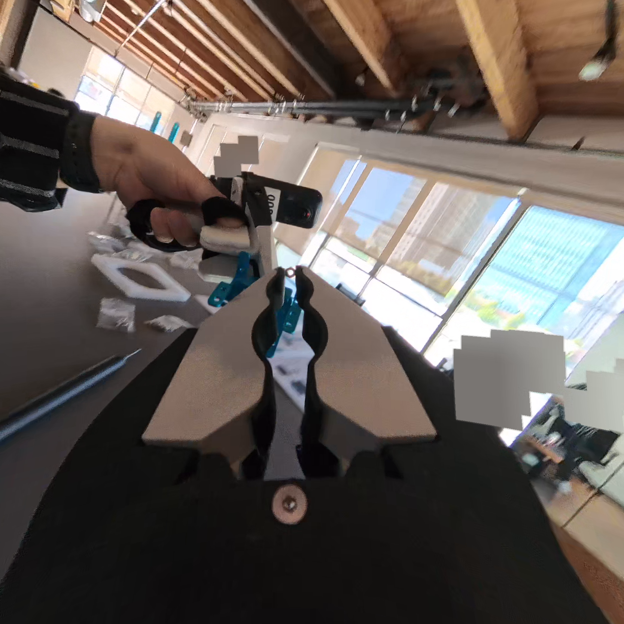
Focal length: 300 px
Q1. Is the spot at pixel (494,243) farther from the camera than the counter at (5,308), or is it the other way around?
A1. the spot at pixel (494,243)

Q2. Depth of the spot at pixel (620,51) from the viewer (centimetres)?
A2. roughly 215.5 cm

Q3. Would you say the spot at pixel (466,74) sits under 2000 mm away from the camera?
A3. no

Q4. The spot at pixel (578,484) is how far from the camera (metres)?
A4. roughly 2.667 m

